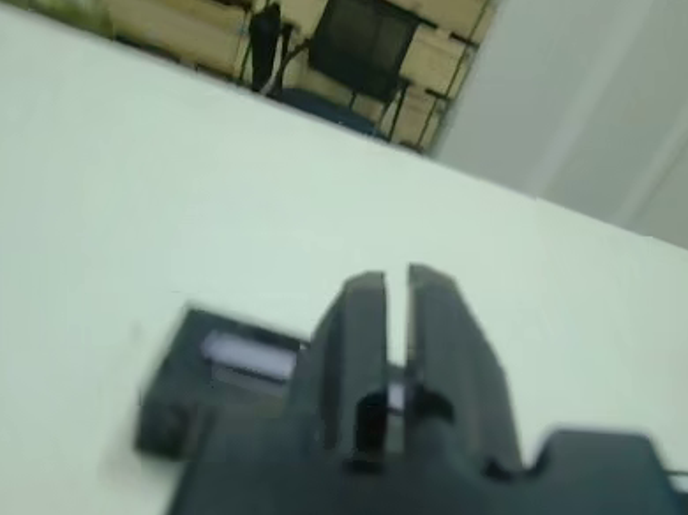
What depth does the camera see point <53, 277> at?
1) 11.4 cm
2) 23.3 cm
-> 2
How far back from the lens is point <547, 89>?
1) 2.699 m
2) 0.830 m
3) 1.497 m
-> 1
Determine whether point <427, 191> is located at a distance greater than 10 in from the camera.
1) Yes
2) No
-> 1
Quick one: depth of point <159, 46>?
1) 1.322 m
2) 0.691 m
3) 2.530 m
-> 3
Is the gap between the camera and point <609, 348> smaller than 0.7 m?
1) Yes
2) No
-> 1
